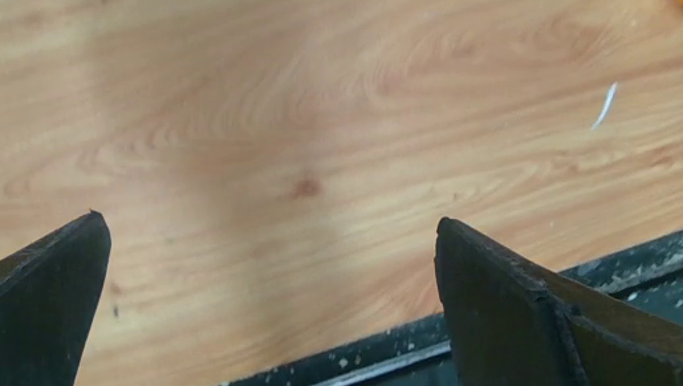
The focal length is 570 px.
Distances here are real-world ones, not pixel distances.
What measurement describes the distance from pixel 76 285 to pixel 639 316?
0.10 m

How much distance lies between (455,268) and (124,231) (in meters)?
0.25

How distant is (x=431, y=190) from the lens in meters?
0.38

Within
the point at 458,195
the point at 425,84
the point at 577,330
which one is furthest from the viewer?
the point at 458,195

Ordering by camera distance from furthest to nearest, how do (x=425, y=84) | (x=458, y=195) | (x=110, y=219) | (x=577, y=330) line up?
1. (x=458, y=195)
2. (x=425, y=84)
3. (x=110, y=219)
4. (x=577, y=330)

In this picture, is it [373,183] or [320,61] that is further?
[373,183]

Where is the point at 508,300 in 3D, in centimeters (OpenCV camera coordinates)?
(3.0, 1.9, 10.9)

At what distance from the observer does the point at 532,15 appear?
365 millimetres

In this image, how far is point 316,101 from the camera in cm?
34.0

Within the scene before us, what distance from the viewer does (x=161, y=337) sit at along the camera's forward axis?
35.7 cm

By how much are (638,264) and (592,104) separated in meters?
0.14

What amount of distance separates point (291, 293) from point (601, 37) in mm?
260

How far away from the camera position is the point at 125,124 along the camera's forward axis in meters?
0.31

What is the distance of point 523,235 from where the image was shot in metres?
0.41

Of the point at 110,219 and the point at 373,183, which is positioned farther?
the point at 373,183

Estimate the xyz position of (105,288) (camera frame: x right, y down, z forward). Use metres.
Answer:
(-0.143, 0.058, 0.336)

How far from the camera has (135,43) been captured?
0.981ft

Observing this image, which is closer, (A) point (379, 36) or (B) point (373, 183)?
(A) point (379, 36)

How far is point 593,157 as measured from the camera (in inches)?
16.18

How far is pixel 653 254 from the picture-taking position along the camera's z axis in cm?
46.6

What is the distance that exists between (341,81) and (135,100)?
0.394 feet

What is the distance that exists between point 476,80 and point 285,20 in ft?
0.42

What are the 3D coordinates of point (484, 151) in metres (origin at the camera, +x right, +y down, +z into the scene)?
(0.091, -0.027, 0.384)
